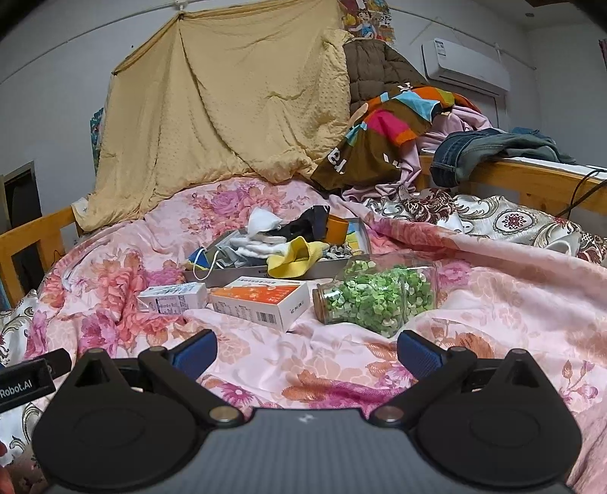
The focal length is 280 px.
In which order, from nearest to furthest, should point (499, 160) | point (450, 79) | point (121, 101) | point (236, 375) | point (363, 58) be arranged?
1. point (236, 375)
2. point (499, 160)
3. point (363, 58)
4. point (121, 101)
5. point (450, 79)

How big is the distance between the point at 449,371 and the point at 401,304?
27.0cm

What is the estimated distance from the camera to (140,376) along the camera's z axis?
0.077m

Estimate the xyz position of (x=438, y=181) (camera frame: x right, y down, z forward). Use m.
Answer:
(0.310, -0.196, 0.599)

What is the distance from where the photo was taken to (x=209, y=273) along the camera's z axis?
488mm

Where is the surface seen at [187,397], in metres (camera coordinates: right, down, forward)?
(-0.030, 0.033, 0.061)

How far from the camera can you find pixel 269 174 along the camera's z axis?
942mm

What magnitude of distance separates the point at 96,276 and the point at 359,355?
46.9cm

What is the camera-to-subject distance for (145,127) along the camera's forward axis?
3.405 feet

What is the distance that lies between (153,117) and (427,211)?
1.224m

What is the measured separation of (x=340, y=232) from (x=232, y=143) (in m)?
0.781

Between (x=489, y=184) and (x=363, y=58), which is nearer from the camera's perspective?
(x=489, y=184)

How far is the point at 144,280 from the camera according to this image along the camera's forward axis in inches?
19.43

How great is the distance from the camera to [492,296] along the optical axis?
0.317 m

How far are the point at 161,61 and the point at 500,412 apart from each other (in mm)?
1631

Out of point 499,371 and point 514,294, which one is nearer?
point 499,371

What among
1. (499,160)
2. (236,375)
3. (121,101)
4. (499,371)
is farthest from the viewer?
(121,101)

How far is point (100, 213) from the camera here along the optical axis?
0.777 m

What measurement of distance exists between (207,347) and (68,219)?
3.070 feet

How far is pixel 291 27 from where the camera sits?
1114mm

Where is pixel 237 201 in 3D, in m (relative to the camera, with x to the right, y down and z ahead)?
(-0.234, -0.209, 0.906)

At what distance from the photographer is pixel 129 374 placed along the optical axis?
76 mm

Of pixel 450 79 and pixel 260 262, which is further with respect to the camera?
pixel 450 79
